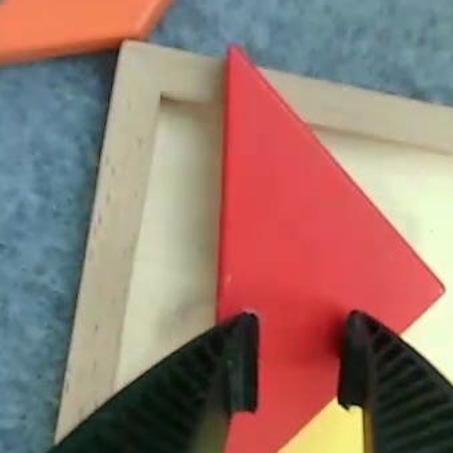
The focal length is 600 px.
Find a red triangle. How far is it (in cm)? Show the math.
Pixel: (312, 253)
Edges: (219, 277), (437, 279)
Apparent size = sqrt((437 - 219)**2 + (279 - 277)**2) = 218 px
Actual size ~ 4.9 cm
Distance from the camera = focal length * actual size / apparent size = 600 * 4.9 / 218 = 13.5 cm
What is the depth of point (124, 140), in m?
0.125
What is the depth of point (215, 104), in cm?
13.0
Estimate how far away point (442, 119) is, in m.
0.136
